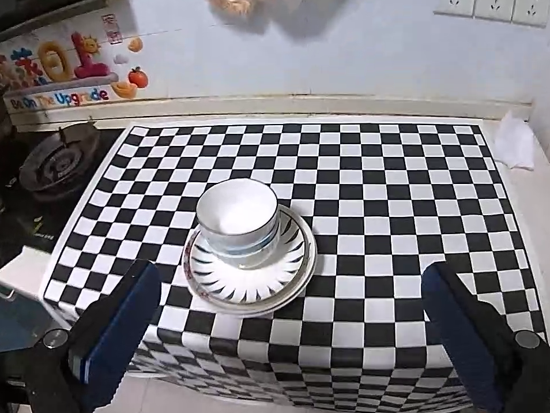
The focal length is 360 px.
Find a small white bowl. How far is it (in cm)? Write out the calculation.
Pixel: (239, 213)
Opposite edges: (236, 179), (239, 267)
Size in pixels = √((239 - 236)² + (267 - 179)²) = 88 px
Actual size ≈ 12.7 cm
Depth = focal length × actual size / size in pixels = 360 × 12.7 / 88 = 52.0 cm
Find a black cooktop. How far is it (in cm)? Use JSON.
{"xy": [40, 221], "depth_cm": 65.2}
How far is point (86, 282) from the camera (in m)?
0.54
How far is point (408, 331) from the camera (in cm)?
44.1
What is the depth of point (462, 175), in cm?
64.4
